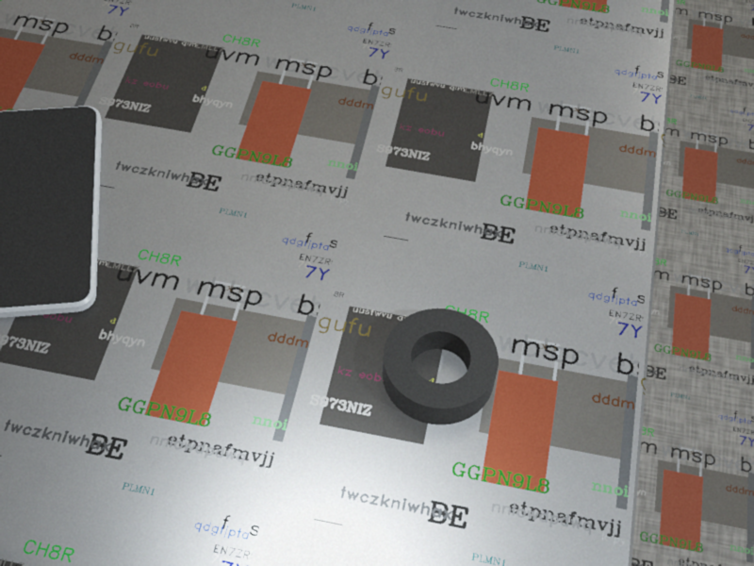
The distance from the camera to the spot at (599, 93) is 74.1 cm.
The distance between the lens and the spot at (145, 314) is 63.9 cm.
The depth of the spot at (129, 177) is 69.3 cm.
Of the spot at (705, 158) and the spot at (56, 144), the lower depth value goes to the spot at (56, 144).
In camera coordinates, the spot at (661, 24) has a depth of 77.8 cm.
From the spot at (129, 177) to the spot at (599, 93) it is 30.5 cm.
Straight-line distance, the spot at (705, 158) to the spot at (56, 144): 128.4 cm.
